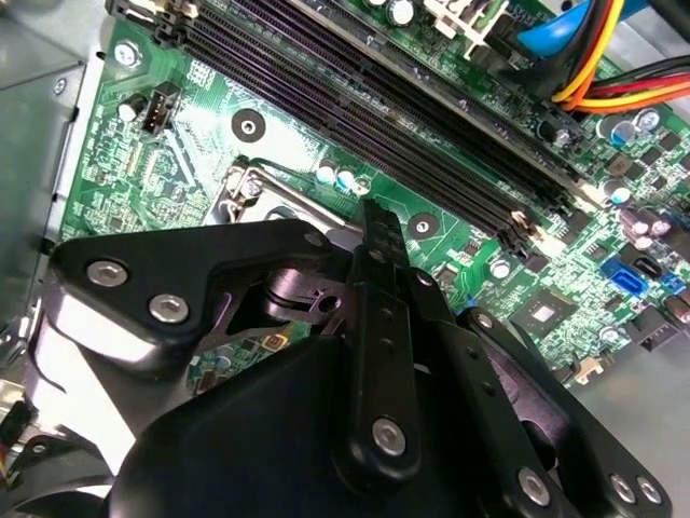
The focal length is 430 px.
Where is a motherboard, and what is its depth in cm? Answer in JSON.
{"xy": [523, 200], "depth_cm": 16.1}
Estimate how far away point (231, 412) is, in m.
0.063
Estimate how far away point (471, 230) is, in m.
0.169
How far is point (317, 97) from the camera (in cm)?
13.9
